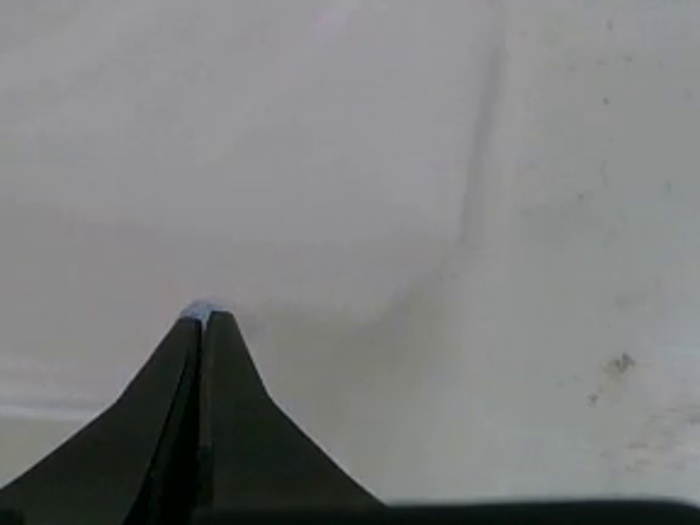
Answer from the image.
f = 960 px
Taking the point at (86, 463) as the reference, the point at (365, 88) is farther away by 38.9 cm.
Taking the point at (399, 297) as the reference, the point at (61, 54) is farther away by 11.4 cm.
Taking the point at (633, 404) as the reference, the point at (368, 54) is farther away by 9.2 cm.
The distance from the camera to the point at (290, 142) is 48.0 cm.
